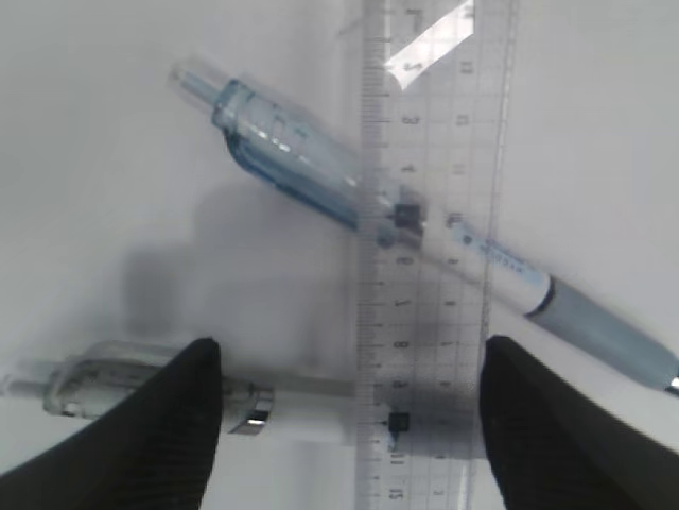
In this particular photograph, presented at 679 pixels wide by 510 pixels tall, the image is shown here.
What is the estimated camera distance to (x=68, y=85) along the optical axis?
0.112 m

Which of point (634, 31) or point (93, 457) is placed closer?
point (93, 457)

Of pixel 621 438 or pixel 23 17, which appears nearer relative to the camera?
pixel 621 438

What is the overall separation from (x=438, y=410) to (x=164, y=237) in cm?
7.6

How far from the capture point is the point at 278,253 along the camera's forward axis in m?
0.123

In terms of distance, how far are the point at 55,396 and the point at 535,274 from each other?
120mm

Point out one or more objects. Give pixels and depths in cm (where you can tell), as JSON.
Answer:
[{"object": "blue-barrelled pen", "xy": [424, 239], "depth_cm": 11.4}, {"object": "clear pen", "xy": [106, 397]}]

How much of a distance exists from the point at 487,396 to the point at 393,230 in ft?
0.134

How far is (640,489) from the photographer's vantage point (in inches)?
2.55

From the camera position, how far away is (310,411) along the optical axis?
0.127 metres

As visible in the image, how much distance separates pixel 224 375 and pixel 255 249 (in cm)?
3.3

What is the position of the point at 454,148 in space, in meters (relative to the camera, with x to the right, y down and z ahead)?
(0.024, -0.019, 0.110)

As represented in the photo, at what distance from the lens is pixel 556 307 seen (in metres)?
0.119

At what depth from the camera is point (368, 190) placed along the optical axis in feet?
0.367

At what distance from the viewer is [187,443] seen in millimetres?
98

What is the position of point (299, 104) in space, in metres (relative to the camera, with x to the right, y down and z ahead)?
(-0.009, -0.029, 0.113)

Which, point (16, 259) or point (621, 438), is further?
point (16, 259)

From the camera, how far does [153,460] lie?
83mm
